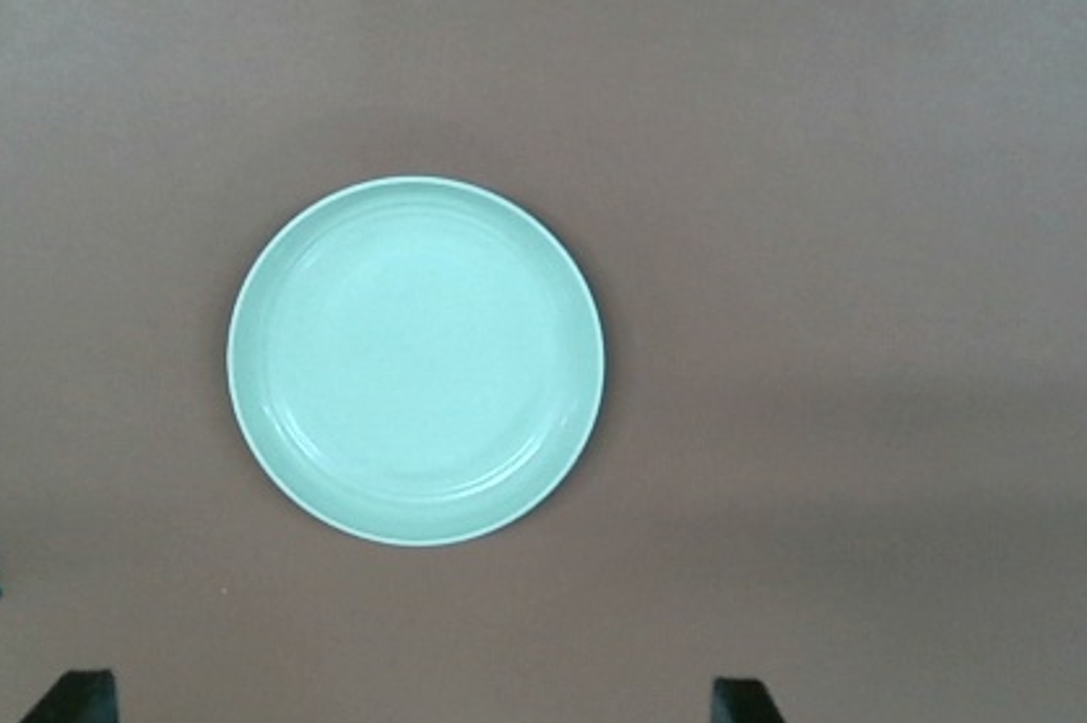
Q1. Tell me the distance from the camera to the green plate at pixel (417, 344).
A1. 21.6 inches.

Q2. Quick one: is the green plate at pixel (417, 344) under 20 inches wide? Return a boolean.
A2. True

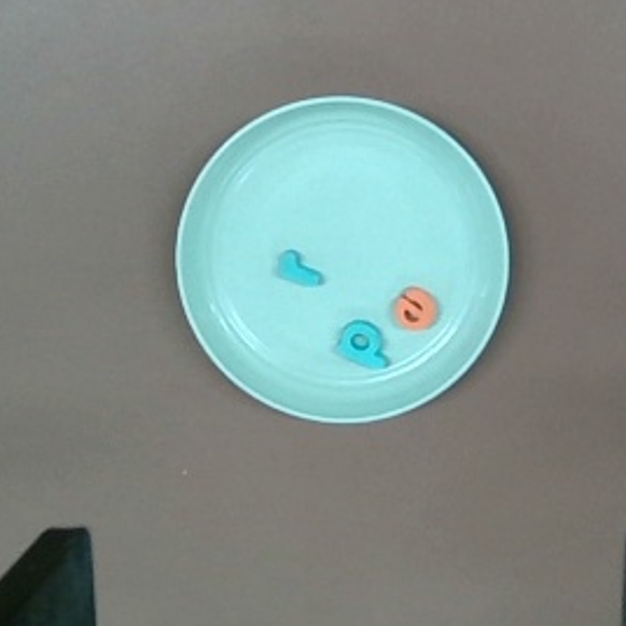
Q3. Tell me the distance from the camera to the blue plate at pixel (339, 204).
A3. 21.8 inches.

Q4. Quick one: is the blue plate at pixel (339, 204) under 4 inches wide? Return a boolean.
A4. False

